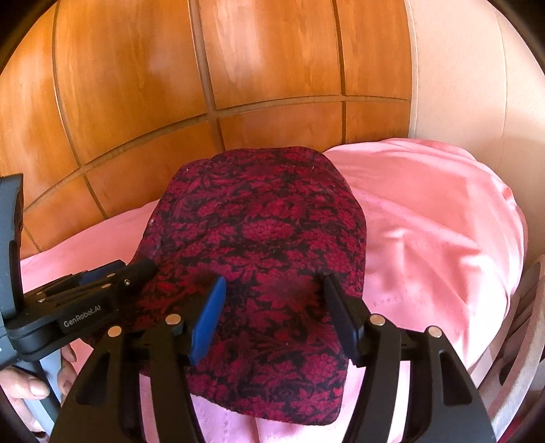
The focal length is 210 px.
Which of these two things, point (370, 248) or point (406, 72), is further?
point (406, 72)

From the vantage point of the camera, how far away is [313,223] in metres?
0.136

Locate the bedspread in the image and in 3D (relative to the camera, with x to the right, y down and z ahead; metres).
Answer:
(435,232), at (0.241, 0.006, 0.238)

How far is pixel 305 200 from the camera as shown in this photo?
0.491ft

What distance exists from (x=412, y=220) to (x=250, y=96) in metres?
0.445

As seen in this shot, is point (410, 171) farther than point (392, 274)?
Yes

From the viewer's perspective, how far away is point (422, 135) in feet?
2.117

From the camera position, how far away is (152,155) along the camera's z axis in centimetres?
42.6

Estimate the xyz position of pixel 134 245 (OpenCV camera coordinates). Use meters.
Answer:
(-0.252, 0.031, 0.323)

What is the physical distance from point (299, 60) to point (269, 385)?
0.617m

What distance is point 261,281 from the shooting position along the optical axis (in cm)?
10.8

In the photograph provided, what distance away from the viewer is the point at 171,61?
318 millimetres

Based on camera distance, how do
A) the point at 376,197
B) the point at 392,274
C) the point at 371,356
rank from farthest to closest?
the point at 376,197 > the point at 392,274 > the point at 371,356

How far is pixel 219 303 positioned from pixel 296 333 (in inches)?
1.66

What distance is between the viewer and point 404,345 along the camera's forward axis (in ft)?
0.204

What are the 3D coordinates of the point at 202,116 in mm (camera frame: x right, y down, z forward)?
(-166, -266, 428)

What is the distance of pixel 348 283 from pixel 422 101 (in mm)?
896

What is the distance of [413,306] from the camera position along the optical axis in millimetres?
176
